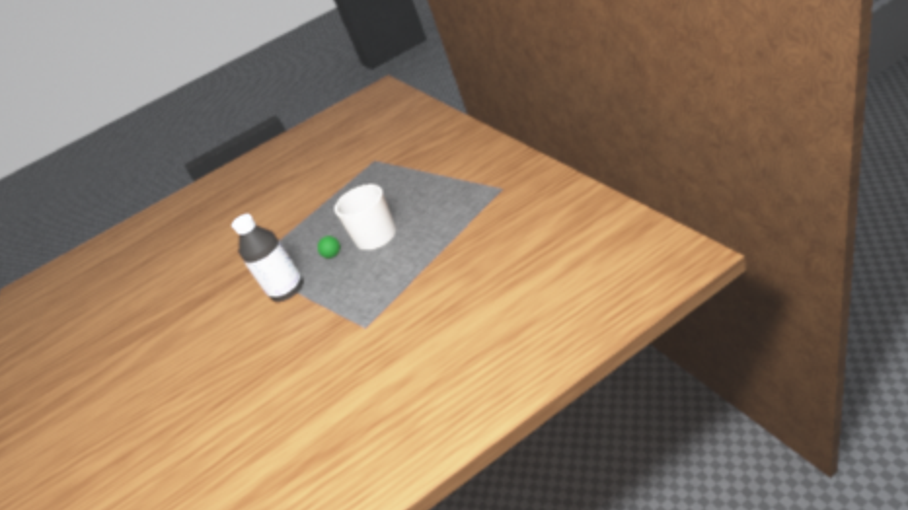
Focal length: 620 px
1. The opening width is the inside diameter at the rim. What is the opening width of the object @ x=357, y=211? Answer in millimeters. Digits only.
78
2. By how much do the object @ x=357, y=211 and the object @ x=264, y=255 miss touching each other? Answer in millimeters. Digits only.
103
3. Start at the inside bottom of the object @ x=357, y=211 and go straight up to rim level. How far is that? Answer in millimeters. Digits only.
72
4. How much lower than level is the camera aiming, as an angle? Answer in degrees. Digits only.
38
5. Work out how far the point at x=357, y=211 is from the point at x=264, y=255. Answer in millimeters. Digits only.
193
